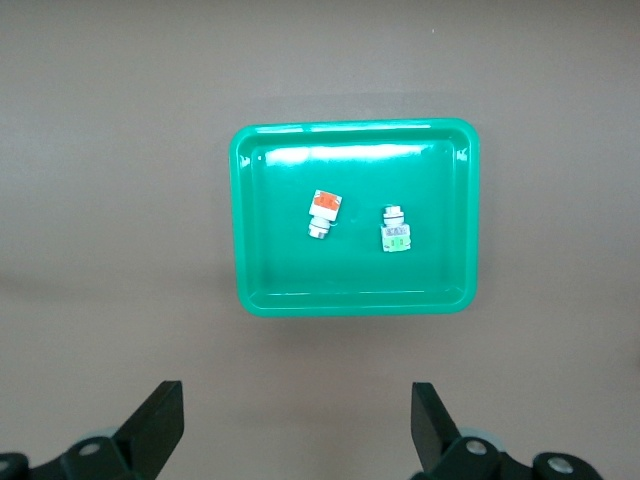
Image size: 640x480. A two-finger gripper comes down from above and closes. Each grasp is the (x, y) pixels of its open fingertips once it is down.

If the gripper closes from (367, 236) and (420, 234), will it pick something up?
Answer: Yes

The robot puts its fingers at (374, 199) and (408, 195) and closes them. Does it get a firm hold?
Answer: No

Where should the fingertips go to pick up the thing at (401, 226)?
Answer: [[373, 228], [413, 225]]

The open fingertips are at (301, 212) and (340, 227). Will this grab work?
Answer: Yes

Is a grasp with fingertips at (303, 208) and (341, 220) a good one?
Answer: Yes

